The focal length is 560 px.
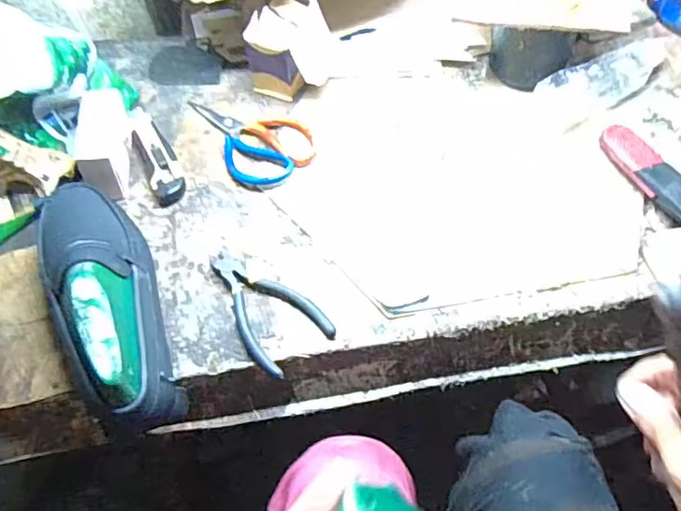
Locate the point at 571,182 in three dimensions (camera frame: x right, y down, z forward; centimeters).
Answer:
(24.8, -7.8, 60.5)

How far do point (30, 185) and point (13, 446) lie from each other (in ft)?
0.865

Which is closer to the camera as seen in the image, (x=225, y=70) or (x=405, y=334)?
(x=405, y=334)

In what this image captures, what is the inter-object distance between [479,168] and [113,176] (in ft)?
1.293

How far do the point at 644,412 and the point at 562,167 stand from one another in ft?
1.067

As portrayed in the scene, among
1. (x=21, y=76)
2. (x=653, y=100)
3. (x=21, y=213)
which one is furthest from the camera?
(x=653, y=100)

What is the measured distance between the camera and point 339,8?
0.722 m

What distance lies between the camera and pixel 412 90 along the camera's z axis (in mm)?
698

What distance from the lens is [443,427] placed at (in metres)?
0.988

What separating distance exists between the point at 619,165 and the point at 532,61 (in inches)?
6.44

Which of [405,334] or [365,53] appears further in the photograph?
[365,53]

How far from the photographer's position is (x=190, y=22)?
0.805 m

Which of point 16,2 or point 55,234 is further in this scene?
point 16,2

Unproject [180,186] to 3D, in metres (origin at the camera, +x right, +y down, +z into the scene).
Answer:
(-0.179, -0.077, 0.625)

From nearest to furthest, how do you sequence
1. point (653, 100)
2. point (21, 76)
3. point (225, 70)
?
point (21, 76)
point (653, 100)
point (225, 70)

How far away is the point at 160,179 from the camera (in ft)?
2.037

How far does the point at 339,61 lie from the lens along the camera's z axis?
688mm

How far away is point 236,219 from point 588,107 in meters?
0.419

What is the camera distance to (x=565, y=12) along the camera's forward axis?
61.3 cm

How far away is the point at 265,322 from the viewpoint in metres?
0.534

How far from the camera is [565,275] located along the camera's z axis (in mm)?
542

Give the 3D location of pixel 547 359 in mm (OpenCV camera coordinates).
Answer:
(205, 103, 553)

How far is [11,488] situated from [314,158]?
0.674 meters
